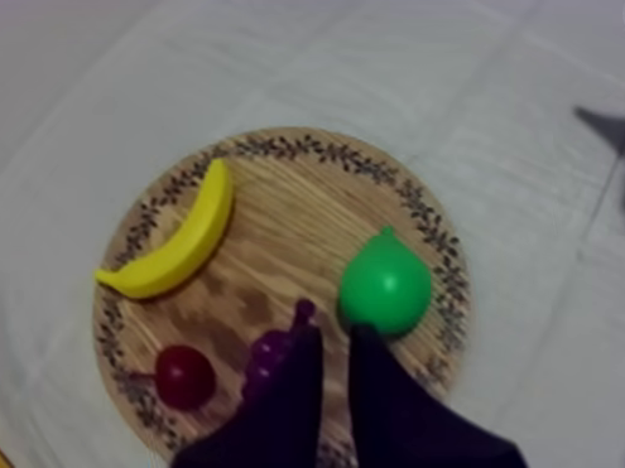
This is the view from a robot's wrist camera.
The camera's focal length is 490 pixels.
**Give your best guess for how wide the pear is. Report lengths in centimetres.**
6.9

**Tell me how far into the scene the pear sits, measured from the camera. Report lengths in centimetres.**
34.2

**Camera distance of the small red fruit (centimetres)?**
34.6

